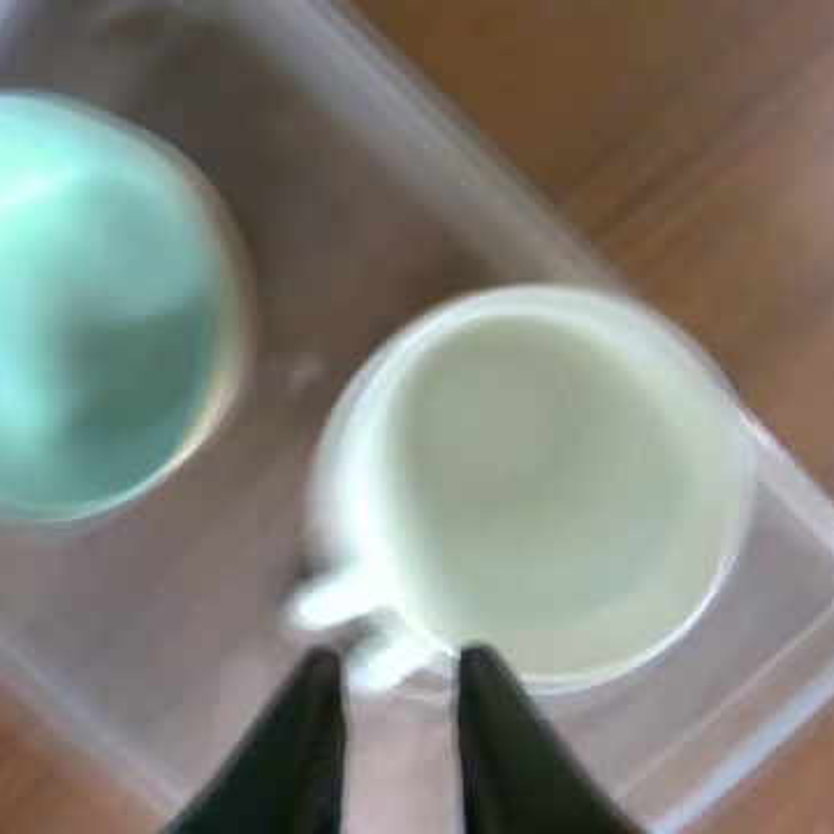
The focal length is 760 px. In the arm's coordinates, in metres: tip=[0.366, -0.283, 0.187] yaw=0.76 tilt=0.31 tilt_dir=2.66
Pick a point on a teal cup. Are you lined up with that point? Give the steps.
Teal cup: pixel (26, 269)
Going straight down, the gripper lands at: (458, 429)
Error right in the image ≈ -0.151 m
Error up in the image ≈ 0.056 m
Image right, in the arm's axes = (cos(yaw), sin(yaw)) = (cos(0.76), sin(0.76)) = (0.725, 0.689)
Image up, in the arm's axes = (-sin(yaw), cos(yaw)) = (-0.689, 0.725)
Move = error right × image right + error up × image up = -0.151 × (0.725, 0.689) + 0.056 × (-0.689, 0.725) = (-0.148, -0.063) m
New position = tip + move = (0.366, -0.283) + (-0.148, -0.063) = (0.218, -0.346) m
Distance to move = √((-0.148)² + (-0.063)²) = 0.161 m
Lined up (within 0.02 m)? 0.161 ≥ 0.02, so no
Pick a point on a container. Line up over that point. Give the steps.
Container: pixel (114, 612)
Going straight down, the gripper lands at: (458, 429)
Error right in the image ≈ -0.142 m
Error up in the image ≈ -0.084 m
Image right, in the arm's axes = (cos(yaw), sin(yaw)) = (cos(0.76), sin(0.76)) = (0.725, 0.689)
Image up, in the arm's axes = (-sin(yaw), cos(yaw)) = (-0.689, 0.725)
Move = error right × image right + error up × image up = -0.142 × (0.725, 0.689) + (-0.084) × (-0.689, 0.725) = (-0.045, -0.159) m
New position = tip + move = (0.366, -0.283) + (-0.045, -0.159) = (0.321, -0.442) m
Distance to move = √((-0.045)² + (-0.159)²) = 0.165 m
Lined up before the move (within 0.02 m)? 0.165 ≥ 0.02, so no
